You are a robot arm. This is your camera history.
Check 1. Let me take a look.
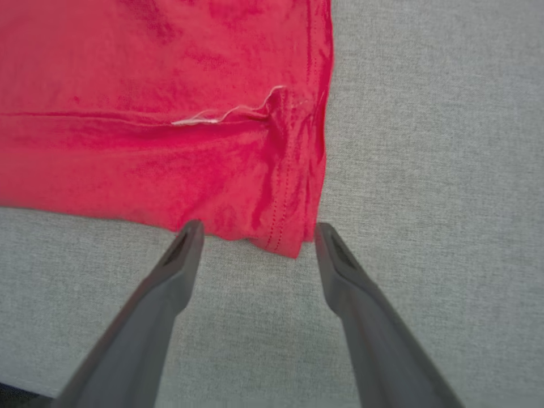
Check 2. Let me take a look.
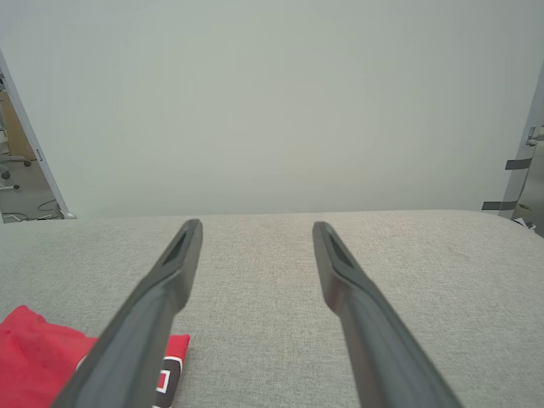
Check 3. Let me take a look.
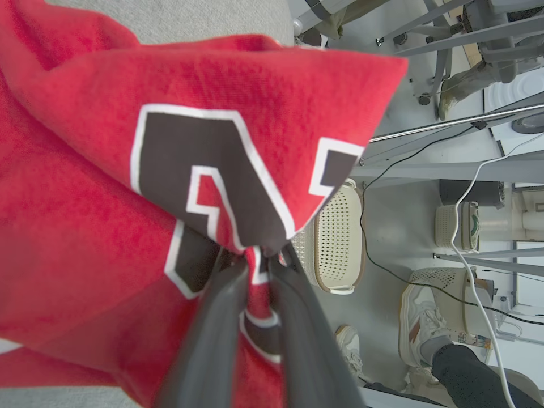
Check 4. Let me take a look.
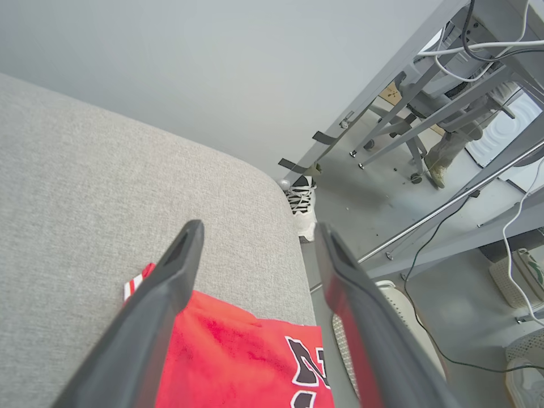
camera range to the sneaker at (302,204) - 913 mm
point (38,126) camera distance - 258 mm
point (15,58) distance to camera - 415 mm
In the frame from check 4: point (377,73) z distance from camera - 480 mm
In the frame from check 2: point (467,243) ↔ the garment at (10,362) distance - 519 mm
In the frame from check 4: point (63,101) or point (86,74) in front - Point (63,101)
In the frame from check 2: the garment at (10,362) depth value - 204 mm
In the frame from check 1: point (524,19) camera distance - 196 mm
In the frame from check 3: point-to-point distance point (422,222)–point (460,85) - 1002 mm
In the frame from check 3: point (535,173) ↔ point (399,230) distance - 883 mm
